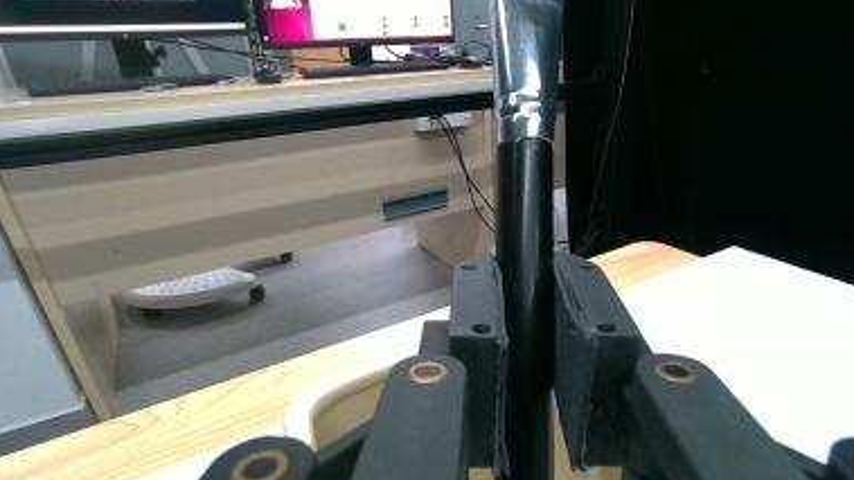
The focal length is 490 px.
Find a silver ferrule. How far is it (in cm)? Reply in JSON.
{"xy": [517, 46], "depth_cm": 10.8}
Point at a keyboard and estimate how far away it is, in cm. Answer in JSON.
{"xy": [79, 84], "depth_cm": 114.4}
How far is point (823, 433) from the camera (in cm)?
25.7
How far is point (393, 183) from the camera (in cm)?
137.2
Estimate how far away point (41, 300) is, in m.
1.04
